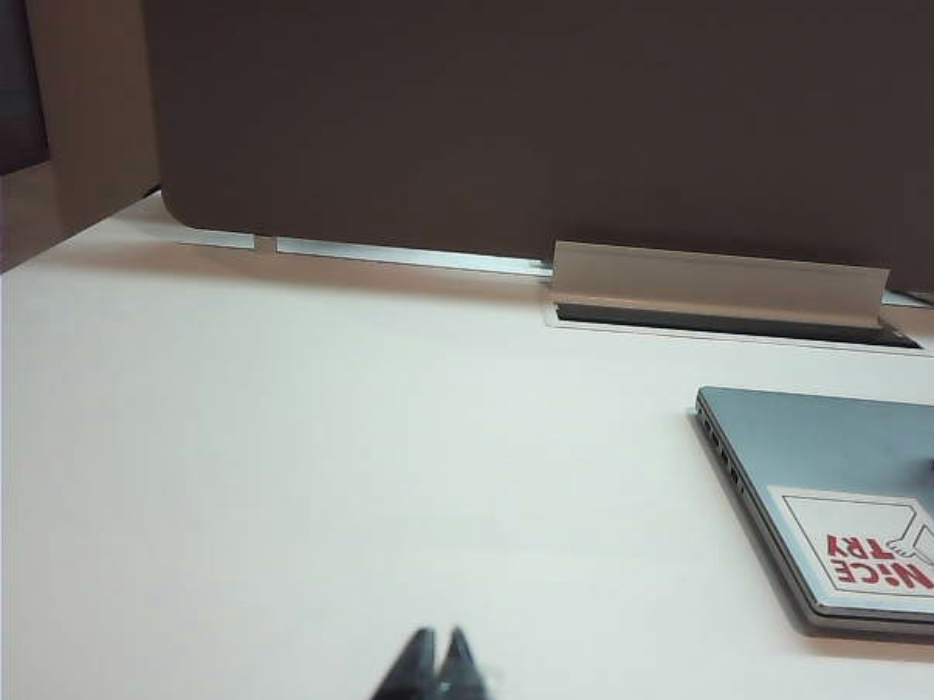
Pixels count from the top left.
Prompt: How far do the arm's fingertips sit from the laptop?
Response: The laptop is 13.8 in away.

